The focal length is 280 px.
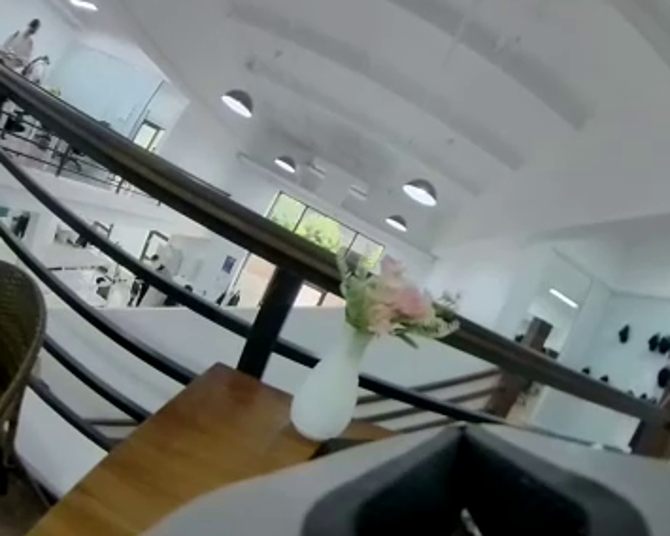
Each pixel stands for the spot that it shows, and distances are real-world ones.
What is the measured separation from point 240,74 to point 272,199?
277.8cm

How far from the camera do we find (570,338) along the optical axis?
135.19 inches

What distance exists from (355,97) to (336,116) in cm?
79.2

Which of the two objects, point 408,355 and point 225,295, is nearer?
point 408,355

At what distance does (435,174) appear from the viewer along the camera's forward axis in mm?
5325

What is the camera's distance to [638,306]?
8.709ft

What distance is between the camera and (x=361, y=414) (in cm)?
249.8

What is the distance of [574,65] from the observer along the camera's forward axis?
6.670 ft

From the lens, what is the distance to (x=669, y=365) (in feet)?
6.057

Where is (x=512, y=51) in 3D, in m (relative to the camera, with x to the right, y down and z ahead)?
(1.816, -2.663, 2.495)

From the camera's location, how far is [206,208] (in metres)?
0.702

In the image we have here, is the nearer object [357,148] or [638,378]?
[638,378]

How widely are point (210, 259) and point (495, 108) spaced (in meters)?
6.532

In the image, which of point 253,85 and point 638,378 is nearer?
point 638,378

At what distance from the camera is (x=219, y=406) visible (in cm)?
55.9

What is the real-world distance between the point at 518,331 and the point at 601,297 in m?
1.937

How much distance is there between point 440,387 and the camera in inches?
101.41

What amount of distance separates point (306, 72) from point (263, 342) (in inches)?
221.47

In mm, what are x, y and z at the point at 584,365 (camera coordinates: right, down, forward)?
(4002, 1655, 3318)

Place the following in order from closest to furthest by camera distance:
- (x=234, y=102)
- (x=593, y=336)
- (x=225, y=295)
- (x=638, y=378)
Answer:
(x=638, y=378), (x=593, y=336), (x=234, y=102), (x=225, y=295)

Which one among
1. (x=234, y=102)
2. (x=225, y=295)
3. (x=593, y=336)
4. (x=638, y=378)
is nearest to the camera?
(x=638, y=378)

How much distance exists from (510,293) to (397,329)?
3.669m

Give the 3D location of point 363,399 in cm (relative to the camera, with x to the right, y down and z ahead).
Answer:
(20.4, 120.6, 251.6)
